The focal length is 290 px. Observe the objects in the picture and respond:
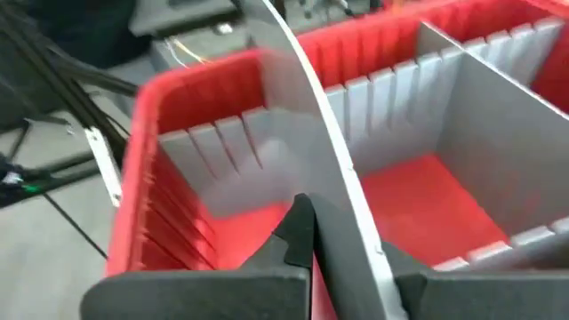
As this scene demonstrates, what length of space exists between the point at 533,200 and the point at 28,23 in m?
0.67

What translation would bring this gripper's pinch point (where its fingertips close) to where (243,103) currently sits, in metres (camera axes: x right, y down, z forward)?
(-0.060, -0.081, 0.208)

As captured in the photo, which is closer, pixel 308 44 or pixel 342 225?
pixel 342 225

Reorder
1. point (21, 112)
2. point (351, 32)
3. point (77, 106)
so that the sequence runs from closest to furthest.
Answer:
point (351, 32) < point (77, 106) < point (21, 112)

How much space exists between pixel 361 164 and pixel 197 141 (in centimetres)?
19.5

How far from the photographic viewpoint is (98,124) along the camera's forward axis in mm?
512

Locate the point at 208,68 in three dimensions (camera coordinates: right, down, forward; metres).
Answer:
(-0.080, -0.092, 0.290)

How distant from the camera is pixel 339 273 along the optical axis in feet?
0.24

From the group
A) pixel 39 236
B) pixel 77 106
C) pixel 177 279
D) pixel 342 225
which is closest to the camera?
pixel 177 279

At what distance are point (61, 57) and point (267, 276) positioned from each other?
582 mm

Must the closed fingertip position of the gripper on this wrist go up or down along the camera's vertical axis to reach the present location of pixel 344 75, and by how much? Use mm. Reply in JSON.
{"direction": "up", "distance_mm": 118}

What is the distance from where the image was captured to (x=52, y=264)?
51.03 inches

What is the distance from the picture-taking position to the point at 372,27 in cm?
31.4

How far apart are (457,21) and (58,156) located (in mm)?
2215

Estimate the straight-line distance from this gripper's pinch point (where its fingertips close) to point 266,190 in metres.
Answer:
0.24

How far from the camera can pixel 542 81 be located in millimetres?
311

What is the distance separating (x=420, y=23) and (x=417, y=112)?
0.10 metres

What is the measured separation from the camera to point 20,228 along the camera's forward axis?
1462 millimetres

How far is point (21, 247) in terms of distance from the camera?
1.38 metres

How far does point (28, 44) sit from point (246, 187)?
40.4cm

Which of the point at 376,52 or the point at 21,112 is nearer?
the point at 376,52

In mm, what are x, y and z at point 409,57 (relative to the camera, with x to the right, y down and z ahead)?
(145, -124, 345)

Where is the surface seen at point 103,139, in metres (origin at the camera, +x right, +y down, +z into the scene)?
(-0.333, -0.039, 0.516)

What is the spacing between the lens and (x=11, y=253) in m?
1.36

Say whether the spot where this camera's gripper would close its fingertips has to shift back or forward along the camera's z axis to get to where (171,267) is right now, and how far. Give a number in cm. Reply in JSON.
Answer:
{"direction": "forward", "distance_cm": 11.7}

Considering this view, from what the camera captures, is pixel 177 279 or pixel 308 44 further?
pixel 308 44

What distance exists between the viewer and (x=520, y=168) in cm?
26.9
